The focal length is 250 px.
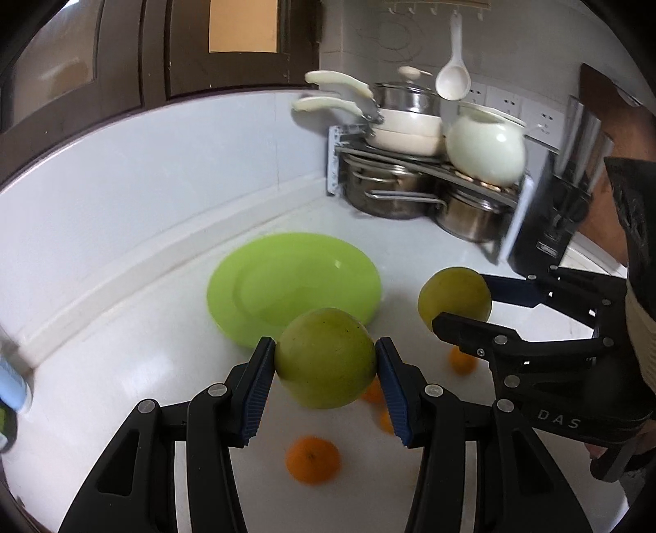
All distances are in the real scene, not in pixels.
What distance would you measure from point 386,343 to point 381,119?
0.455 meters

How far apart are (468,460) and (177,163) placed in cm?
50.9

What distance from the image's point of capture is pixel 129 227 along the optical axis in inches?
11.14

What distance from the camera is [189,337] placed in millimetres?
265

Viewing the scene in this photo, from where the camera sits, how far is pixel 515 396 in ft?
0.222

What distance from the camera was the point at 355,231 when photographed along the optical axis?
453mm

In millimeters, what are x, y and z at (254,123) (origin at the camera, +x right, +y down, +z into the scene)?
(-122, -267, 364)

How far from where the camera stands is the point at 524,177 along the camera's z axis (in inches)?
11.50

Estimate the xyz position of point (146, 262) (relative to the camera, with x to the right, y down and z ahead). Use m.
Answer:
(-0.274, -0.024, 0.318)

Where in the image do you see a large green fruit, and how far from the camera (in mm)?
(326, 358), 97 mm

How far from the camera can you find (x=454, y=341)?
0.429 feet

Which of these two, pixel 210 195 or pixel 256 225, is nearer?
pixel 210 195

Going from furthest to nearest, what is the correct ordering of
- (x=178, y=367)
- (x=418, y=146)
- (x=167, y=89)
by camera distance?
(x=418, y=146) → (x=167, y=89) → (x=178, y=367)

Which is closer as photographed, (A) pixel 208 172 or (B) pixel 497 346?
(B) pixel 497 346

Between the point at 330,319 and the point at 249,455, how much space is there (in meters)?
0.163

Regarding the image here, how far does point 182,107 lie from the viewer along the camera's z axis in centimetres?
25.7

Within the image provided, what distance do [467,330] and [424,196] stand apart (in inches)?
15.13

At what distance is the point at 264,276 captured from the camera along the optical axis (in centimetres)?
34.3
